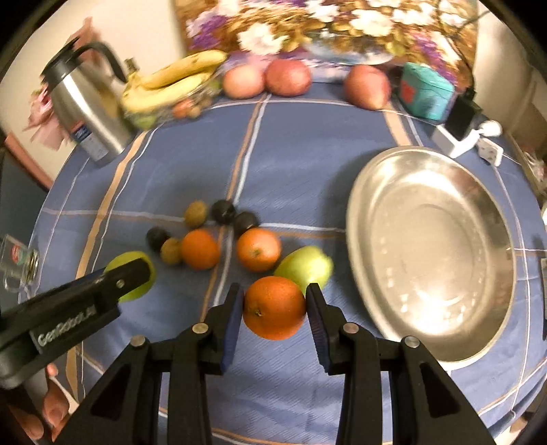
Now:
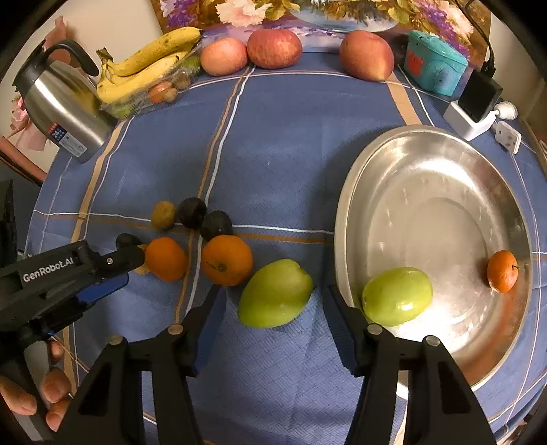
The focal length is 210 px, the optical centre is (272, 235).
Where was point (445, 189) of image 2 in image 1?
[432, 197]
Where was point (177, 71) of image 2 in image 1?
[203, 91]
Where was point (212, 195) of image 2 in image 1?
[241, 198]
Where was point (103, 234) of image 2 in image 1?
[127, 230]
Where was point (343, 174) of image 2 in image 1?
[349, 185]
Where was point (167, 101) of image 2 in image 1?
[190, 117]
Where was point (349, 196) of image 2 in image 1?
[356, 201]
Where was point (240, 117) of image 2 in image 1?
[262, 136]
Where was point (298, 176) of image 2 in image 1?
[314, 186]
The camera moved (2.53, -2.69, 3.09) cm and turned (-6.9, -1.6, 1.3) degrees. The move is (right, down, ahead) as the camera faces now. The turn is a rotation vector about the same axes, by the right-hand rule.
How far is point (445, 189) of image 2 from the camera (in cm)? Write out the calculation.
Same point in image 1: (432, 197)
Lens distortion: too large to triangulate
Depth ≈ 14.6 cm
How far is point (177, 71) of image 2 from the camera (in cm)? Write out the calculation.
Same point in image 1: (203, 91)
Lens distortion: too large to triangulate
Depth ≈ 20.1 cm
